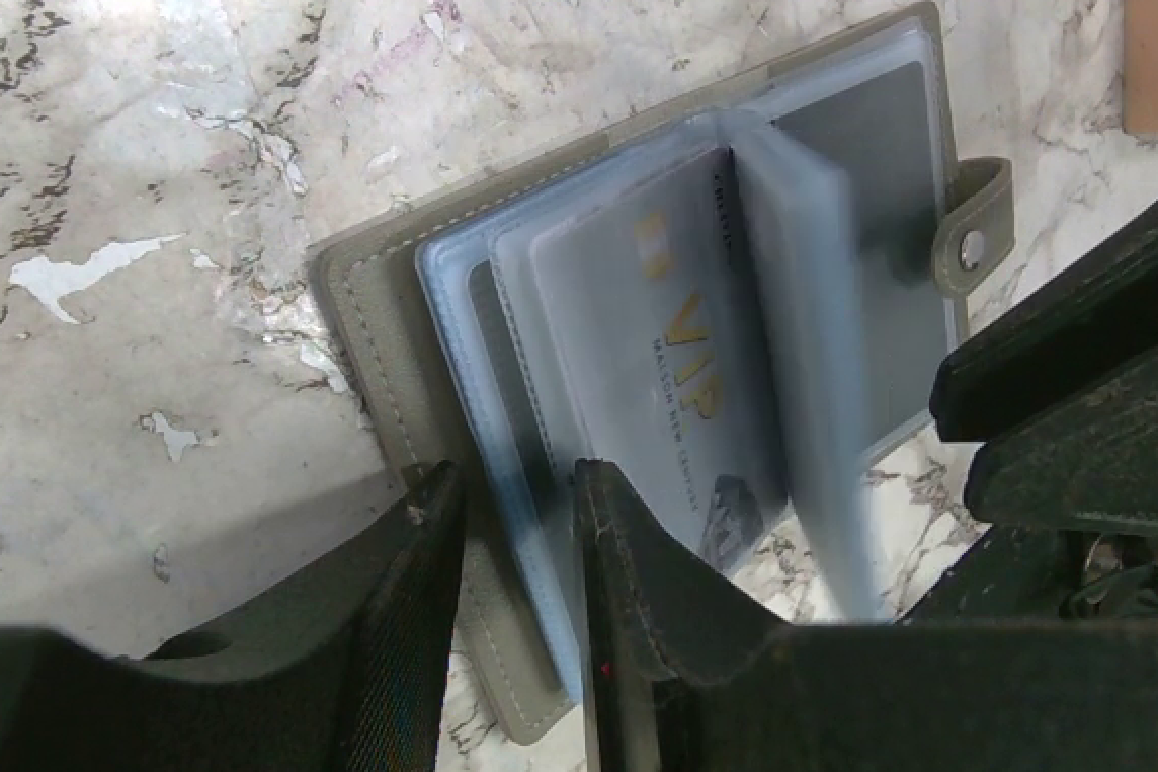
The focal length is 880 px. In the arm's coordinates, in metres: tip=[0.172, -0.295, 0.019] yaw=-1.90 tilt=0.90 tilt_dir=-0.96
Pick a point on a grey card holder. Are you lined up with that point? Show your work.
Grey card holder: at (365, 278)
Spot straight below the gripper: (517, 478)
Error right in the image: about -0.021 m
Error up in the image: about 0.034 m
Image right, in the arm's axes = (cos(yaw), sin(yaw)) = (cos(-1.90), sin(-1.90)) = (-0.323, -0.946)
Image up, in the arm's axes = (-sin(yaw), cos(yaw)) = (0.946, -0.323)
Move = error right * image right + error up * image up = -0.021 * (-0.323, -0.946) + 0.034 * (0.946, -0.323) = (0.039, 0.009) m
Target = tip + move = (0.172, -0.295) + (0.039, 0.009) = (0.211, -0.286) m
Length of the move = sqrt(0.039^2 + 0.009^2) = 0.040 m
Lined up (within 0.02 m)? 0.040 >= 0.02, so no
